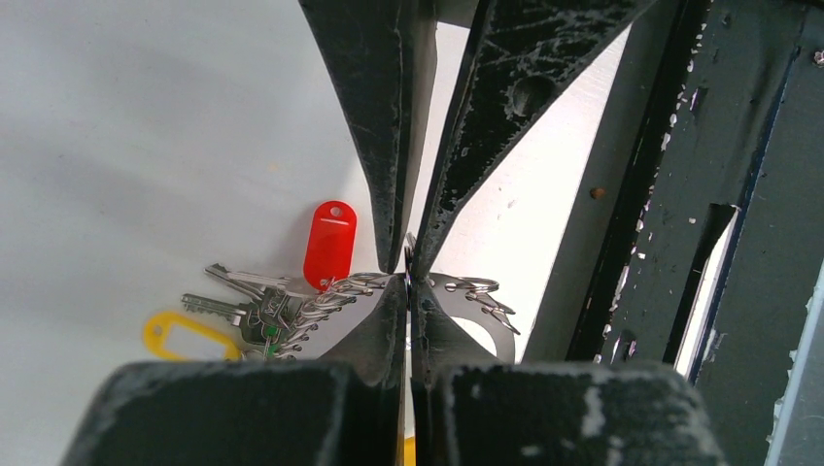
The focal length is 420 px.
Hey, is the red tag located at column 327, row 262 more than 0.1 metres away from the gripper's fingertips if you measure in a straight line?
(a) No
(b) Yes
a
Across the image, toward the yellow tag located at column 179, row 339, which way does the red tag located at column 327, row 262 need to go? Left or right?
(a) right
(b) left
b
Moving 0.025 metres along the pointing direction, do the gripper's fingertips undershoot the yellow tag located at column 179, row 339?
(a) No
(b) Yes
a
